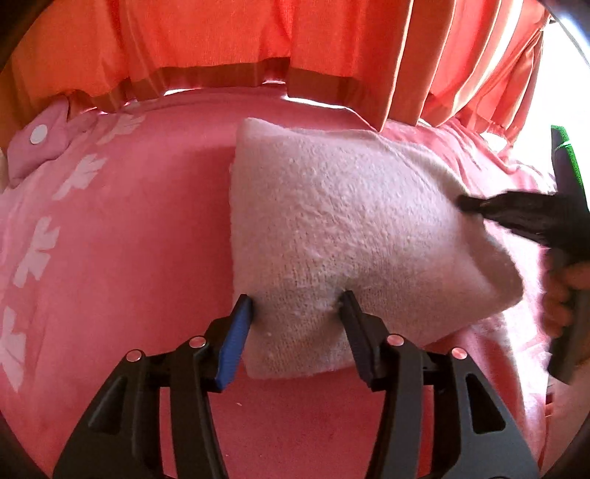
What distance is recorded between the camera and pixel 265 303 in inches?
4.58

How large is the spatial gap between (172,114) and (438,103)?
2.110 feet

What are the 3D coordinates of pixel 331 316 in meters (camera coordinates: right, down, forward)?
(0.022, 0.039, 0.119)

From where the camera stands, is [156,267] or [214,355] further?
[156,267]

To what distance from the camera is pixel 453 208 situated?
18.2 centimetres

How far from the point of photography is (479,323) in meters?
0.168

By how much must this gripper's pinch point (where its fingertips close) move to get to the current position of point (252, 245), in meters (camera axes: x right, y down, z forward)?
(-0.024, -0.034, 0.007)

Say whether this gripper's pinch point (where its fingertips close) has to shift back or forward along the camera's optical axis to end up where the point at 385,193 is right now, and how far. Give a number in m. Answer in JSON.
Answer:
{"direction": "forward", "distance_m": 0.031}

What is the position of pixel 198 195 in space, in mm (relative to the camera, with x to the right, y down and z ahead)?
(-103, -55, 231)

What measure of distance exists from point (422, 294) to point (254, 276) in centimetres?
11.0

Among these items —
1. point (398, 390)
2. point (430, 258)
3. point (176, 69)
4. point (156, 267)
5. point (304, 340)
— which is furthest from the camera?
point (176, 69)

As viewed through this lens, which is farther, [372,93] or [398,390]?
[372,93]

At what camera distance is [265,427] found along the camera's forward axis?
0.388ft

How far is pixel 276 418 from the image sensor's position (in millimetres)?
123

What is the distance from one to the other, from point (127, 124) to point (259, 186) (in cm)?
41.5

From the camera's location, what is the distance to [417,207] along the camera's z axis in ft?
0.536

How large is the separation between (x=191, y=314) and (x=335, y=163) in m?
0.163

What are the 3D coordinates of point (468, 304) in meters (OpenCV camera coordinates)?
(0.141, 0.048, 0.136)

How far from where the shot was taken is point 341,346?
119mm

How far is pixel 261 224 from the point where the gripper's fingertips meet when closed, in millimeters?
52

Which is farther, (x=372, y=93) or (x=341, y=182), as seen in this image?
(x=372, y=93)

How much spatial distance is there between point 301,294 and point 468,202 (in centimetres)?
20.0

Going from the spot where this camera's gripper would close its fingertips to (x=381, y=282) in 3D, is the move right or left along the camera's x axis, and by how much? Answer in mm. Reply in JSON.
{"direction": "right", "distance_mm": 55}

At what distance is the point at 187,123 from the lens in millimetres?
327

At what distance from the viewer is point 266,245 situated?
0.432 ft

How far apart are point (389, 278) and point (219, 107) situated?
0.427 m

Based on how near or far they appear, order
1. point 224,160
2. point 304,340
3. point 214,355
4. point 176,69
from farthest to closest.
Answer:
point 176,69 → point 224,160 → point 304,340 → point 214,355
